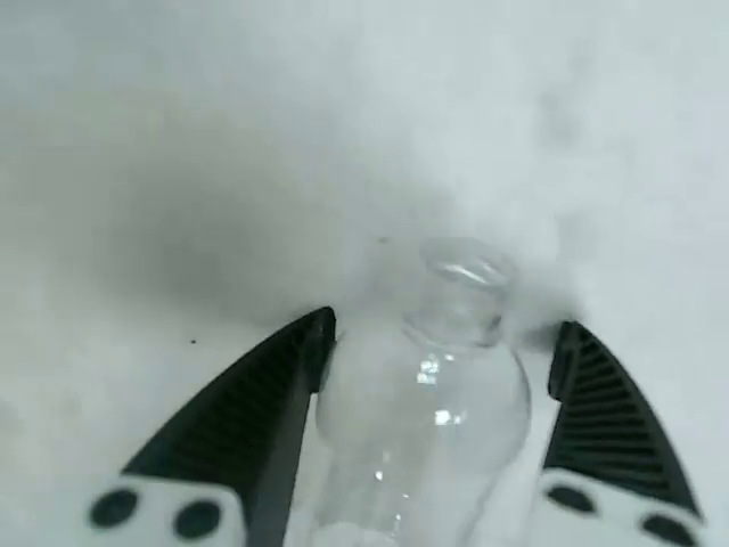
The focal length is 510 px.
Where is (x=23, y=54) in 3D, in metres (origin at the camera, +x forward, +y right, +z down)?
(0.110, -0.076, -0.047)

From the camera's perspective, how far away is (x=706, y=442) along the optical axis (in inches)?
5.90

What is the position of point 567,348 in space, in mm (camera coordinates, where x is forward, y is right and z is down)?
(120, 45, 17)

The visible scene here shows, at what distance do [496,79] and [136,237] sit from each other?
3.69 inches

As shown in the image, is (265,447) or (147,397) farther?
(147,397)

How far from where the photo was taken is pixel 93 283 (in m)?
0.136

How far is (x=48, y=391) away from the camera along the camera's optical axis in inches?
6.05

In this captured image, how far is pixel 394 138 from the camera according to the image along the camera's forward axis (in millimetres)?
116

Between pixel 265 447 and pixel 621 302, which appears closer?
pixel 265 447

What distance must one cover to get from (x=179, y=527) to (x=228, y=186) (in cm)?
7.6

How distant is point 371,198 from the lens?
12.3cm

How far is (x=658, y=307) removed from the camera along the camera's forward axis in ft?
0.436

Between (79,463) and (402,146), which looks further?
(79,463)

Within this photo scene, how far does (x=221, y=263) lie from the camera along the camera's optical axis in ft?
0.433

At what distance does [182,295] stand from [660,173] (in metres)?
0.120

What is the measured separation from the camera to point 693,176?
0.384ft

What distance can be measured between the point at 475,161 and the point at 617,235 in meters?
0.040
